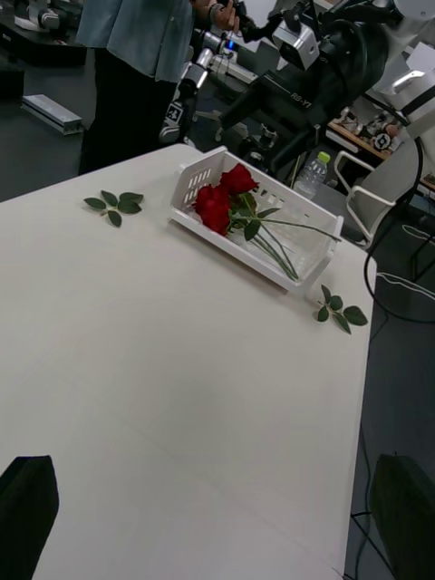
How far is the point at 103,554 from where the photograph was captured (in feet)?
1.107

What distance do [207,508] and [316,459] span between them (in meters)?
0.183

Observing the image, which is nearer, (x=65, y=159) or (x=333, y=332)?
(x=333, y=332)

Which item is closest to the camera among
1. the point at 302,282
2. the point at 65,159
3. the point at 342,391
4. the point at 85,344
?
the point at 85,344

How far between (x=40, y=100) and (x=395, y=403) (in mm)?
3001

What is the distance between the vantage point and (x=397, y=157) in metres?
1.955

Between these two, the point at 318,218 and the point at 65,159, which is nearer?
the point at 318,218

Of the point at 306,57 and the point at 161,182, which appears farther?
the point at 161,182

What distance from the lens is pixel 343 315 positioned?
785 millimetres

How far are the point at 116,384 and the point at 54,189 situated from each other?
457 millimetres

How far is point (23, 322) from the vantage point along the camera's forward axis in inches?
18.89

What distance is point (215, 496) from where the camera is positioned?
414mm

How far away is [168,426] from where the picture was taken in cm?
45.4

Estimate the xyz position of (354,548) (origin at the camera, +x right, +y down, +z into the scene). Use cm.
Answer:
(50.8, 94.5, 128.2)

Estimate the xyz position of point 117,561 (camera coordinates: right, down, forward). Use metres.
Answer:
(-0.094, 0.261, 0.337)

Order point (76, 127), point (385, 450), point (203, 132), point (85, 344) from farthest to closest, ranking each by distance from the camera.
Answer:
1. point (203, 132)
2. point (76, 127)
3. point (385, 450)
4. point (85, 344)

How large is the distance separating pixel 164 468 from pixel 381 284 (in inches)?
105.22

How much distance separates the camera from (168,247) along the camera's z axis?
72.4cm

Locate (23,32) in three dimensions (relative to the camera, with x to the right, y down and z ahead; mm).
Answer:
(-1657, -2227, 3028)

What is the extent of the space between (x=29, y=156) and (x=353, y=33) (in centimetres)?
218.5

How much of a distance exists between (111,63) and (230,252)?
98.2 centimetres

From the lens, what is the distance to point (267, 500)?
43.5 centimetres

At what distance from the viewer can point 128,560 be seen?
34.1 cm
